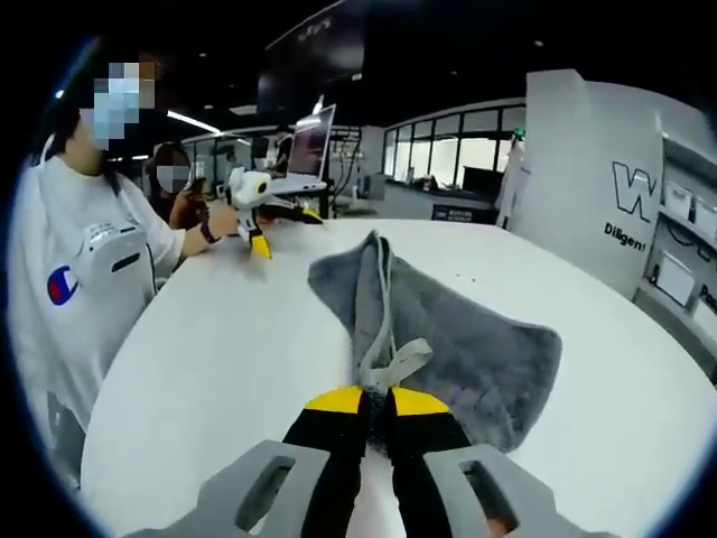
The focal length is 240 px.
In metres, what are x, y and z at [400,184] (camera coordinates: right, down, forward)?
(0.341, -1.186, 2.735)

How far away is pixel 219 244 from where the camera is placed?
1.754ft

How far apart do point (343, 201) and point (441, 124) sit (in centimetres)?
301.0

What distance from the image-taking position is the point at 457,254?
0.574 meters

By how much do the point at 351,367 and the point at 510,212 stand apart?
2546 millimetres

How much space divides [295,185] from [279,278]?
13.80 inches

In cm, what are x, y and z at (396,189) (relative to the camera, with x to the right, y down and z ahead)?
(28.5, -111.4, 275.1)

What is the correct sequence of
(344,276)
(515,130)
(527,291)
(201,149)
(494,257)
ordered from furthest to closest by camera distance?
(201,149) > (515,130) > (494,257) > (527,291) > (344,276)

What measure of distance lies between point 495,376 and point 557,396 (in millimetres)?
96

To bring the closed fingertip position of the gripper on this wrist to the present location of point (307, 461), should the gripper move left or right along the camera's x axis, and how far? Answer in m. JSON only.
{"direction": "left", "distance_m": 0.029}

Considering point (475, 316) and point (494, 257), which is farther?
point (494, 257)

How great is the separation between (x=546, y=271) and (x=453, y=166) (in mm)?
4202

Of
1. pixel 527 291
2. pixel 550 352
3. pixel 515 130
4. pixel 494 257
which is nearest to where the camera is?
pixel 550 352

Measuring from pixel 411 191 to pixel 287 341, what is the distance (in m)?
2.451

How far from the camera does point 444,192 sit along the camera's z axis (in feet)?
7.715

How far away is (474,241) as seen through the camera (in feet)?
2.338

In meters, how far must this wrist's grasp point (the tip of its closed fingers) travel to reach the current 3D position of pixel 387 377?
0.017

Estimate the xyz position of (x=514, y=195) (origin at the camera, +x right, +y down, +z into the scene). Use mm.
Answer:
(1510, -904, 2071)

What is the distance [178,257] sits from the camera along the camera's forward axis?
42.4 centimetres

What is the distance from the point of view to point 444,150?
4123 mm

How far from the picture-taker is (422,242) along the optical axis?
0.641 metres

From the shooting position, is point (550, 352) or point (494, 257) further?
point (494, 257)

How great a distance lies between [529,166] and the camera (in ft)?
6.459

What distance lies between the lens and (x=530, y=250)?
28.77 inches

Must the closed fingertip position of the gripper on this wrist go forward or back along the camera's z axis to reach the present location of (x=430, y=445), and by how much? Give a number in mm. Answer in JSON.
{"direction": "back", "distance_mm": 66}

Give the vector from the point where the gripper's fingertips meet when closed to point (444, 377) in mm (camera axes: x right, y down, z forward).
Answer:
(59, 40, 84)

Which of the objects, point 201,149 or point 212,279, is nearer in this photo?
point 212,279
